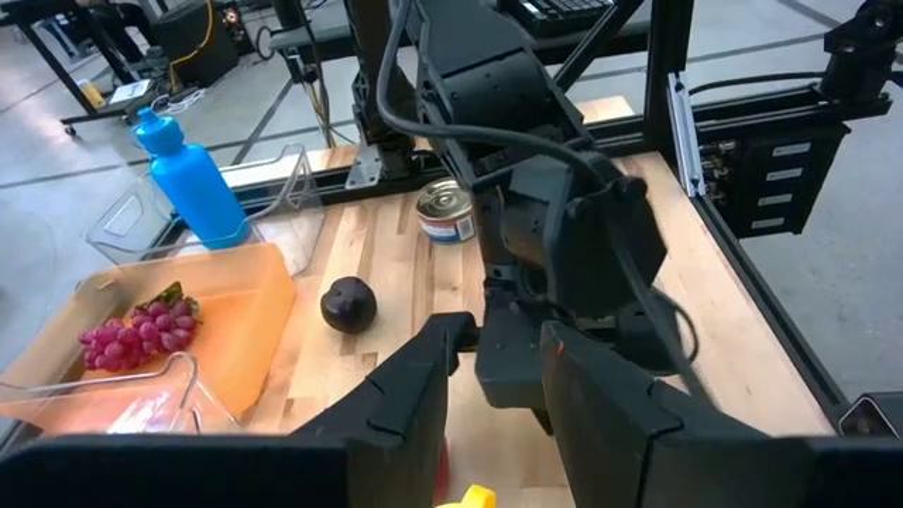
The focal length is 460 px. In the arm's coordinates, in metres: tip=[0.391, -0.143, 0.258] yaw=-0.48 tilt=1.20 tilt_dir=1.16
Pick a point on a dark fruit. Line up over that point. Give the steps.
Dark fruit: at (349, 298)
Where the gripper would land: below the image
Offset right in the image: about -0.162 m
Offset up in the image: about 0.253 m
Image right, in the arm's axes = (cos(yaw), sin(yaw)) = (cos(-0.48), sin(-0.48)) = (0.887, -0.462)
Image up, in the arm's axes = (-sin(yaw), cos(yaw)) = (0.462, 0.887)
Move = offset right * image right + offset up * image up = -0.162 * (0.887, -0.462) + 0.253 * (0.462, 0.887) = (-0.027, 0.299) m
Goal = tip + move = (0.391, -0.143) + (-0.027, 0.299) = (0.364, 0.156) m
Distance to move = sqrt((-0.027)^2 + 0.299^2) = 0.300 m
Already lined up (within 0.02 m)? 0.300 >= 0.02, so no
